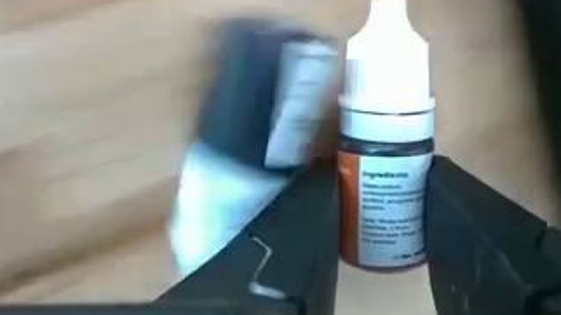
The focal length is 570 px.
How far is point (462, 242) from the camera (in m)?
0.084
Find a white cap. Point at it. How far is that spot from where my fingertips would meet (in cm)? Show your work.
Where the fingertips would meet: pixel (391, 191), depth ≈ 10.9 cm
White cap: pixel (385, 49), depth ≈ 9.6 cm
Ahead = object depth − fingertip depth = 9.6 − 10.9 = -1.3 cm
Right of the fingertips ≈ -0.2 cm
Down from the fingertips ≈ -2.6 cm
Total distance = √(ahead² + right² + down²) = √((-1.3)² + (-0.2)² + (-2.6)²) = 2.9 cm
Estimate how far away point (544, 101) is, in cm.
12.7
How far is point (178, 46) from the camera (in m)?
0.097
